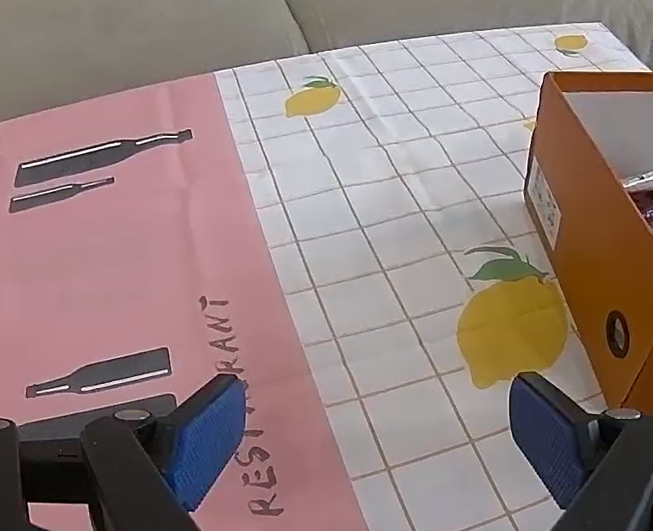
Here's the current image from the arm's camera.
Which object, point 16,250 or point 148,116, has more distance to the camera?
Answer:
Point 148,116.
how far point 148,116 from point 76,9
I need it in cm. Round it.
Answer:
Roughly 36 centimeters.
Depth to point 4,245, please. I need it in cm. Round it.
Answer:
Roughly 49 centimeters.
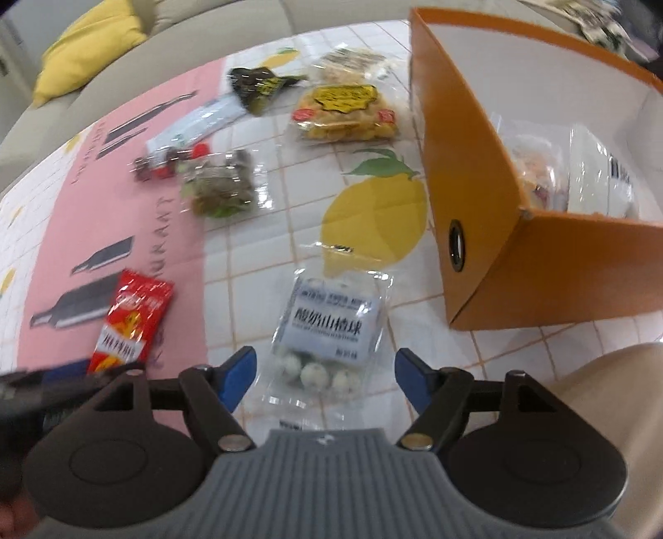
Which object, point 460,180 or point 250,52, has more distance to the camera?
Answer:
Point 250,52.
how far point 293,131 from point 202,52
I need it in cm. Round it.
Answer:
Roughly 42 centimeters.
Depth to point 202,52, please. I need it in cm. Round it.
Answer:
Roughly 46 centimeters.
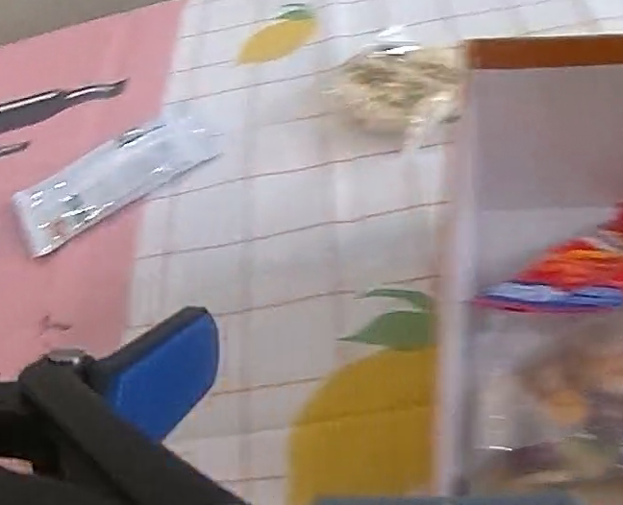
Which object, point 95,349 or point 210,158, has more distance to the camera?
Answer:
Point 210,158.
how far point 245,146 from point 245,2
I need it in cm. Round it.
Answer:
Roughly 19 centimeters.
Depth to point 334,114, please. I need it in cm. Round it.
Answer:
Roughly 47 centimeters.
